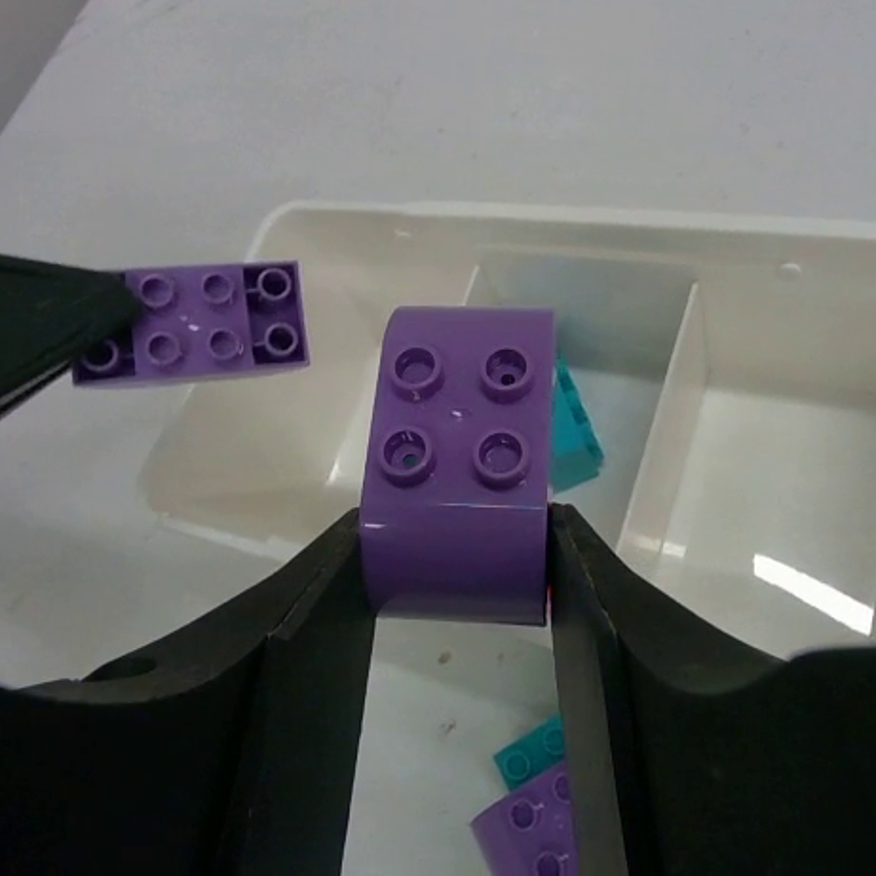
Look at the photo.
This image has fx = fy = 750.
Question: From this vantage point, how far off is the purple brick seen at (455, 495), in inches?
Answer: It's about 4.9 in away.

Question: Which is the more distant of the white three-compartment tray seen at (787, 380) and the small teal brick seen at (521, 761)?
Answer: That's the white three-compartment tray.

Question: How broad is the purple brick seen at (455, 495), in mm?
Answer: Around 31 mm, I'd say.

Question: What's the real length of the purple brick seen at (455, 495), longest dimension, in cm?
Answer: 5.7 cm end to end.

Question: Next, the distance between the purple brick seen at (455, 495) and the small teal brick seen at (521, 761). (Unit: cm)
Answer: 16.6 cm

